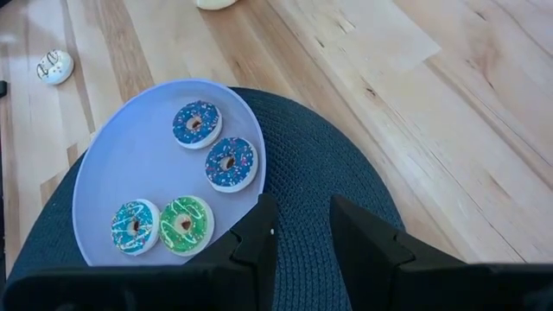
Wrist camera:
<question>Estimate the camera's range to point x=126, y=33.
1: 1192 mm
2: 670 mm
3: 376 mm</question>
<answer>3</answer>
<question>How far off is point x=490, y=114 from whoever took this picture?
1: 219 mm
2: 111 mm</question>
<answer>1</answer>
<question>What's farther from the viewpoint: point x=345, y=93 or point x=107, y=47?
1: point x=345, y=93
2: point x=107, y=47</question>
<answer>2</answer>
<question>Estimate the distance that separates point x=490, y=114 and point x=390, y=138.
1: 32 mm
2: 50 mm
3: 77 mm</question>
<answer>3</answer>
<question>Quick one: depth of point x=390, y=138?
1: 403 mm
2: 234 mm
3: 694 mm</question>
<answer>2</answer>
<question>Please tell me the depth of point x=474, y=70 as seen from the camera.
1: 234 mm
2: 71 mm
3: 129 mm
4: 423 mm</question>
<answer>1</answer>
